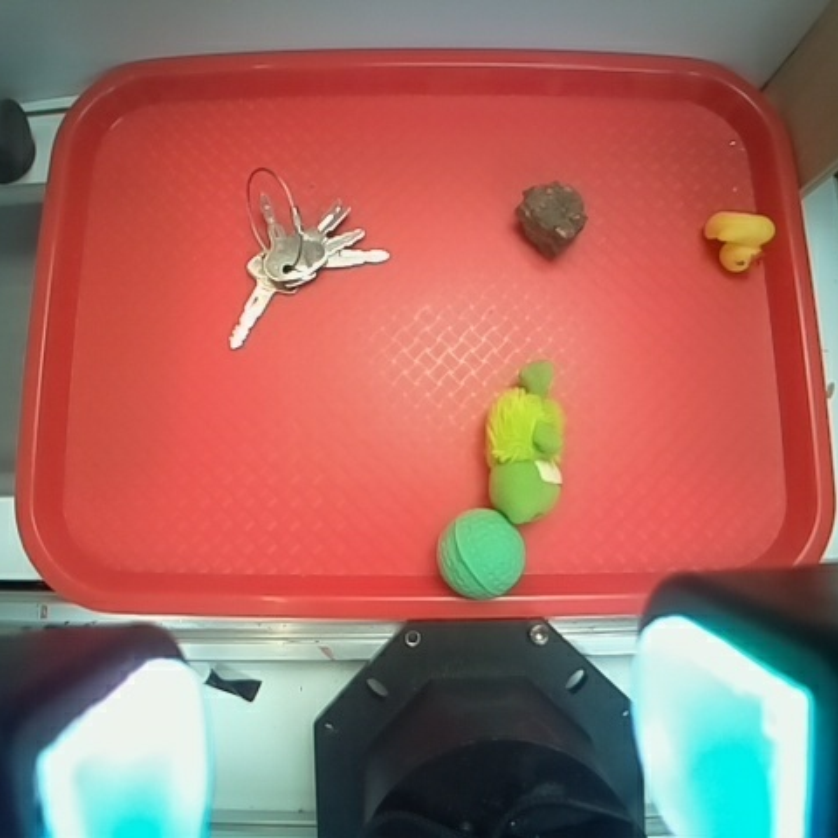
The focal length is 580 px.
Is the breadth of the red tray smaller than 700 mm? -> Yes.
